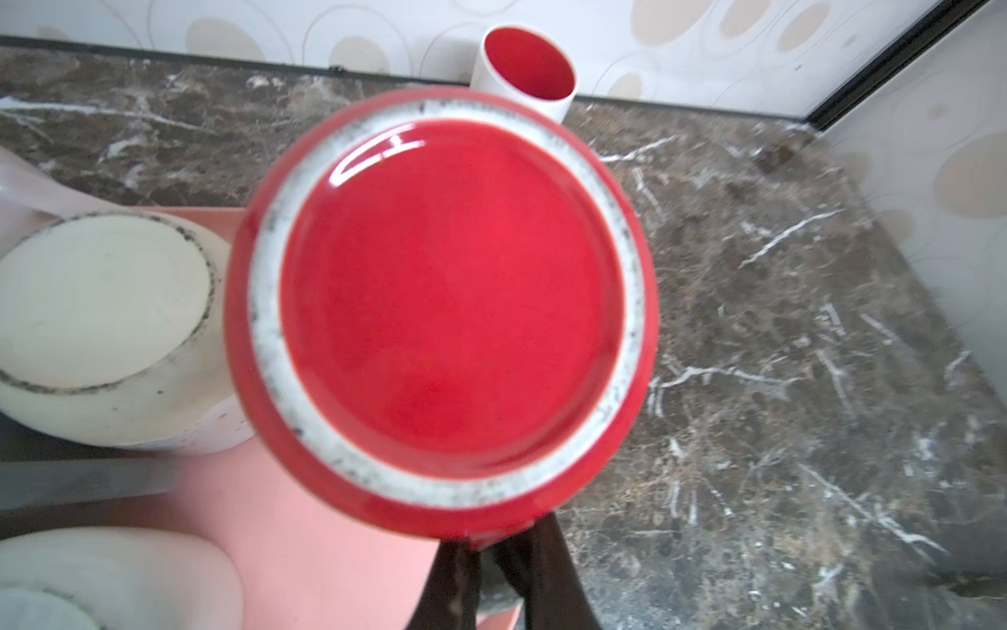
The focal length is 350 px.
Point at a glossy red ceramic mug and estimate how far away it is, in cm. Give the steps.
Position in the image: (442, 307)
Edge pixels: (228, 276), (655, 347)
Apparent size = sqrt((655 - 228)^2 + (347 - 276)^2) = 433 px
Actual size: about 8.0 cm
Depth = focal length * actual size / apparent size = 350 * 8.0 / 433 = 6.5 cm
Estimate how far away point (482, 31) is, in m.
0.362
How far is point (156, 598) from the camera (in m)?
0.111
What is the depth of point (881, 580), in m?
0.294
